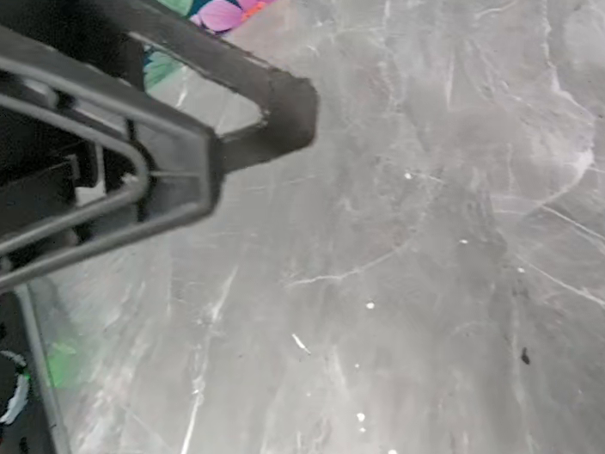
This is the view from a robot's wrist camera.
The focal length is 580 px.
### How far away does the point at <461, 291> sit from the point where this was shot in mm? Use a full sentence.
The estimated depth of the point at <461, 291> from the camera is 372 millimetres.

### Kindly provide the distance between the point at <278, 76> and the point at <508, 220>. In mm, please. Use a full sentence.
From the point at <278, 76> to the point at <508, 220> it is 278 millimetres.

### What's the camera's distance to the point at <8, 372> in mm? Tell me briefly.
The point at <8, 372> sits 409 millimetres from the camera.

### More than 320 millimetres between the camera and the point at <278, 76>?
no

### From where this photo was taken, how far away is the point at <508, 220> in mm? Use a full sentence.
Measured from the camera, the point at <508, 220> is 391 millimetres away.

### Would you say the point at <125, 352> or the point at <375, 348> is farther from the camera? Use a full sentence.
Comparing the point at <375, 348> and the point at <125, 352>, the more distant object is the point at <125, 352>.

### How much distance separates the camera from the point at <152, 7> in mm? Use a full sentence.
The distance between the camera and the point at <152, 7> comes out to 162 millimetres.

